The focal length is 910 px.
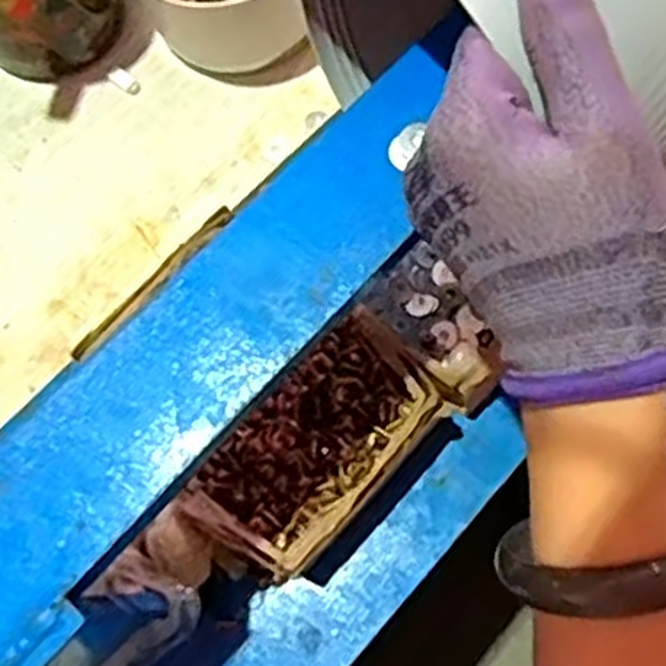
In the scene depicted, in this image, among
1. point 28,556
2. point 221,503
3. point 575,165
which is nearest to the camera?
point 575,165

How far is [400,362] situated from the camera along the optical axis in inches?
16.24

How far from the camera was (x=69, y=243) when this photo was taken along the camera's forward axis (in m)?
0.514

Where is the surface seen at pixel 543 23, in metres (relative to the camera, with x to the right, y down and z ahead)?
(0.060, -0.089, 0.250)

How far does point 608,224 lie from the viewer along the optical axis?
241 millimetres

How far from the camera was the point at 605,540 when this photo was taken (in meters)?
0.262

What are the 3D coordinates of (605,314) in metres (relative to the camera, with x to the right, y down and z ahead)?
(0.076, -0.005, 0.249)

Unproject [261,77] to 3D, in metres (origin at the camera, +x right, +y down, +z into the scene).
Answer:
(-0.041, -0.148, 0.524)

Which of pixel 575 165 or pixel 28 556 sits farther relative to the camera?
pixel 28 556

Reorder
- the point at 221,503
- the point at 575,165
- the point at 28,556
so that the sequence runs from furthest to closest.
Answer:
the point at 221,503, the point at 28,556, the point at 575,165

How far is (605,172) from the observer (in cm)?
24.0

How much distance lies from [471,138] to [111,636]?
0.217 meters

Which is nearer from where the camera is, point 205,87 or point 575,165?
point 575,165

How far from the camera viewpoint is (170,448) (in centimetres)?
30.3

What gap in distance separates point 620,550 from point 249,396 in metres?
0.124

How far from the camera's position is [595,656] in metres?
0.274

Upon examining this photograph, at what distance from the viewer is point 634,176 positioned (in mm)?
241

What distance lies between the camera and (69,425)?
30.7cm

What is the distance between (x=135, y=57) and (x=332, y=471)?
0.901 feet

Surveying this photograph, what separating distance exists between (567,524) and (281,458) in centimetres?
17.1

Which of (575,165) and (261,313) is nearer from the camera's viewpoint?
(575,165)

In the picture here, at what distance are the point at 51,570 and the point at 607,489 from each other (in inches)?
6.58

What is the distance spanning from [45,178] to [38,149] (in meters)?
0.019
